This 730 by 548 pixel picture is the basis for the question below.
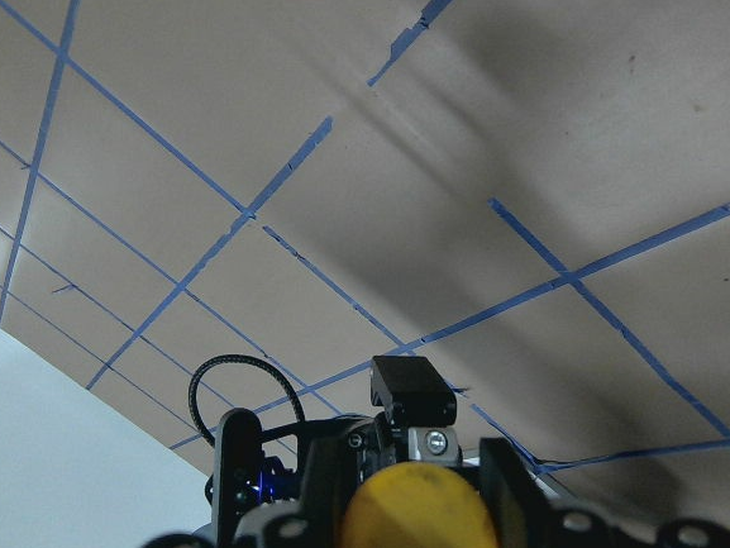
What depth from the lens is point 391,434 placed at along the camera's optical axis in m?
0.248

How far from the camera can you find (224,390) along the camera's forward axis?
1.025m

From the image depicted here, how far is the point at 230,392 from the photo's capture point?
1020mm

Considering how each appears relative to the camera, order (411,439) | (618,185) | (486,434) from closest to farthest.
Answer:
(411,439) < (618,185) < (486,434)

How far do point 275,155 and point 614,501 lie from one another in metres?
0.595

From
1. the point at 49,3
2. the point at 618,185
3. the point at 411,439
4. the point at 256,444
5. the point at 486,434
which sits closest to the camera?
the point at 411,439

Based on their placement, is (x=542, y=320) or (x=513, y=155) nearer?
(x=513, y=155)

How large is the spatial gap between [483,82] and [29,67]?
0.495 m

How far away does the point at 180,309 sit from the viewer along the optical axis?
0.875 meters

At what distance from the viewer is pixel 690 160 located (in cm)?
39.0

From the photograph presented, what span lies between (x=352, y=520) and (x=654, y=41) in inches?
13.30

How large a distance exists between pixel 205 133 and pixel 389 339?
311 mm

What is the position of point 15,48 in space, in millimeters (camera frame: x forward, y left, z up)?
(608, 365, 236)

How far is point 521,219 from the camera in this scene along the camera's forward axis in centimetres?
48.6

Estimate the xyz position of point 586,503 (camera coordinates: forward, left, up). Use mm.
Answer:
(769, -290, -300)

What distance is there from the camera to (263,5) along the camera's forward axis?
44.5cm

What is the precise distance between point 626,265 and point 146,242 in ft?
1.932

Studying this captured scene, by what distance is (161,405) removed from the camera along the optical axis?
123.0 centimetres

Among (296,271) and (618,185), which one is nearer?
(618,185)

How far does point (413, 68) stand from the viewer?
0.430m

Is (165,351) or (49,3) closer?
(49,3)

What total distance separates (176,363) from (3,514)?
794 millimetres

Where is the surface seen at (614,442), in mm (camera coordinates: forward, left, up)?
(652, -278, -187)
